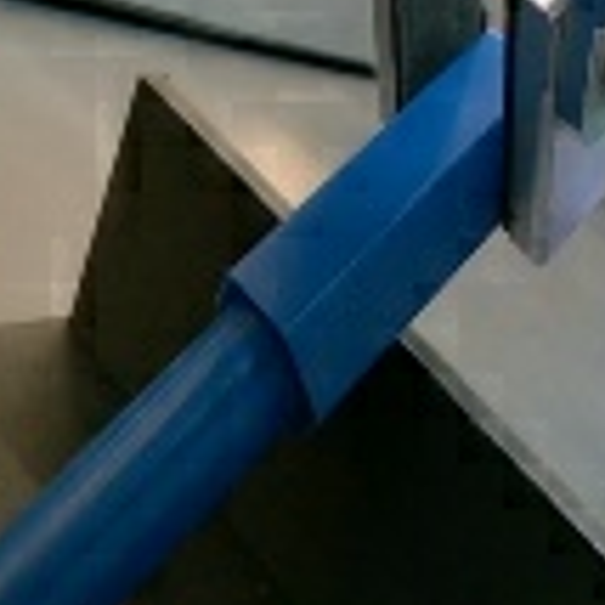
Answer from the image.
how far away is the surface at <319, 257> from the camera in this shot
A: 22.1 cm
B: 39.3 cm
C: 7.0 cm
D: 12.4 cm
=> D
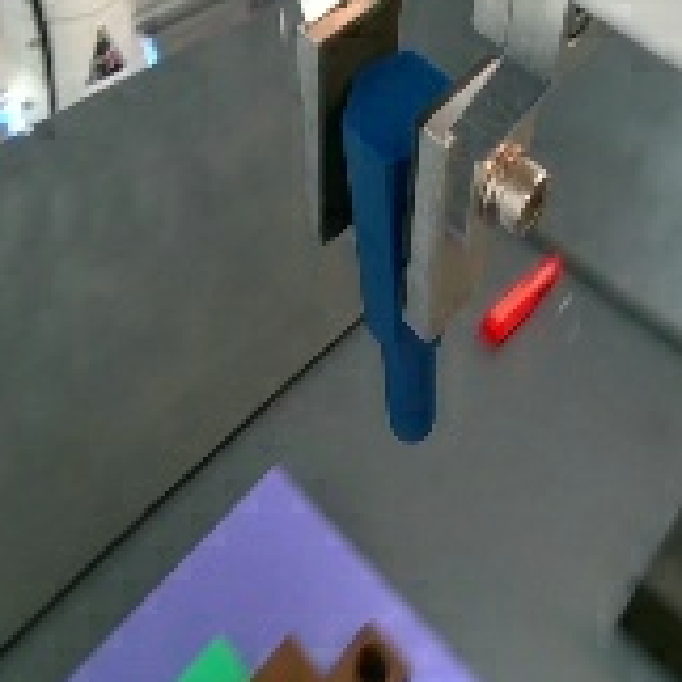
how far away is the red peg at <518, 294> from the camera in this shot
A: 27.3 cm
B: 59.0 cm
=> B
